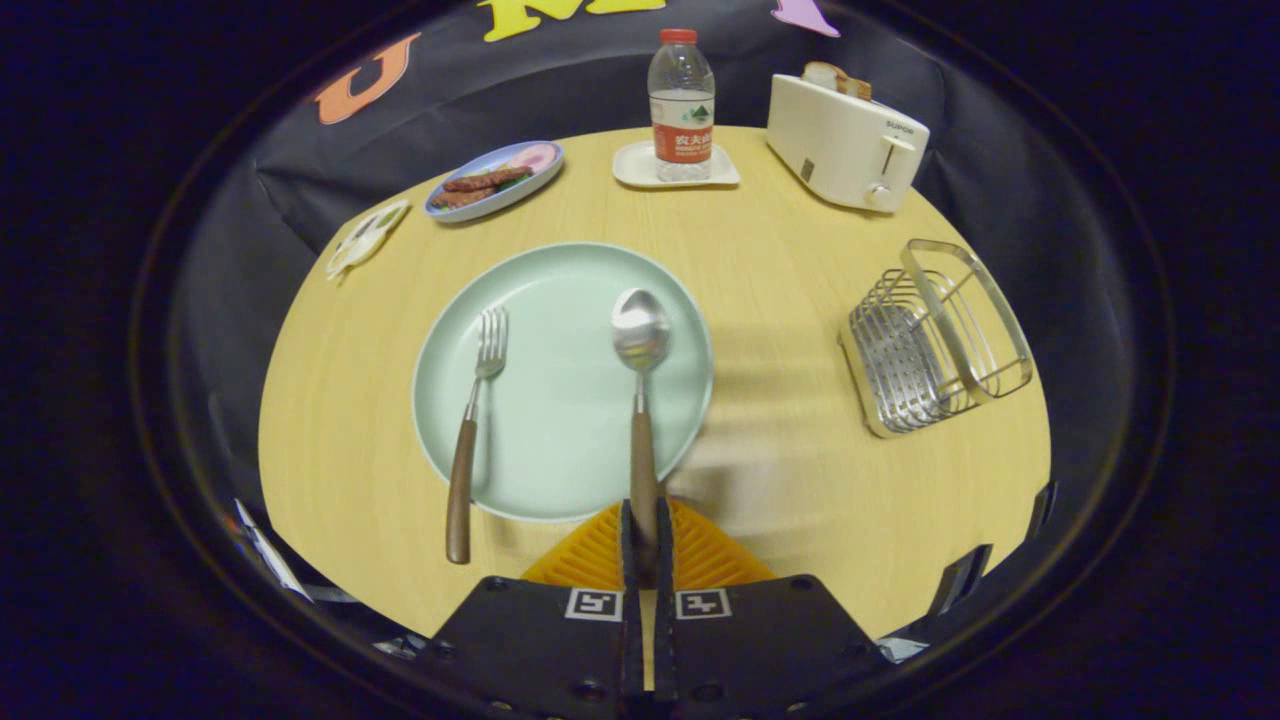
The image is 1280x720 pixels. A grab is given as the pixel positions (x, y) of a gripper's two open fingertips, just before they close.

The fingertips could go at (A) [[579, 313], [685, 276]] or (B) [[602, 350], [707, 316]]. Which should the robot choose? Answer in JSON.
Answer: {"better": "B", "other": "slips"}

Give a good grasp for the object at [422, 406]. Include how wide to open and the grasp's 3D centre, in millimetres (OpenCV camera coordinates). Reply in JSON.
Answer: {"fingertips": [[597, 352], [705, 305]], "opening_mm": 82, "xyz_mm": [3, -29, 209]}

